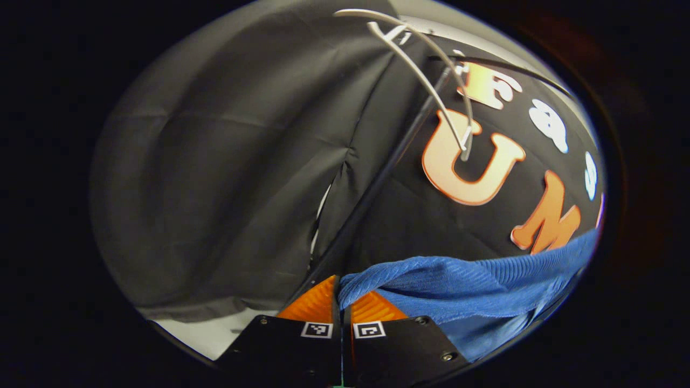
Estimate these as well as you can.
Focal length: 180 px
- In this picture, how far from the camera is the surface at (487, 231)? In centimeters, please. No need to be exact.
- ~40cm.
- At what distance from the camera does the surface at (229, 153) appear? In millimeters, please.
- ~346mm.
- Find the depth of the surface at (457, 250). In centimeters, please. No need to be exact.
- ~45cm.
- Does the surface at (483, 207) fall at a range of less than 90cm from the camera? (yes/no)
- Yes.
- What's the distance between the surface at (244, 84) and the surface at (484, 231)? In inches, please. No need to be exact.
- ~32in.
